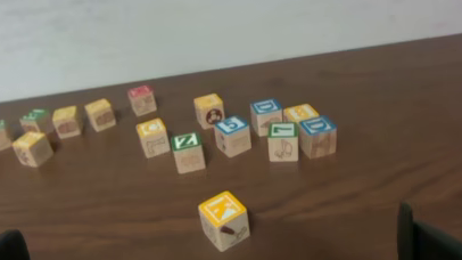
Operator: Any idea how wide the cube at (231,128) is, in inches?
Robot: Approx. 1.6 inches.
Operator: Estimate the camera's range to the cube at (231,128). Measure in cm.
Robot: Approx. 40.0 centimeters.
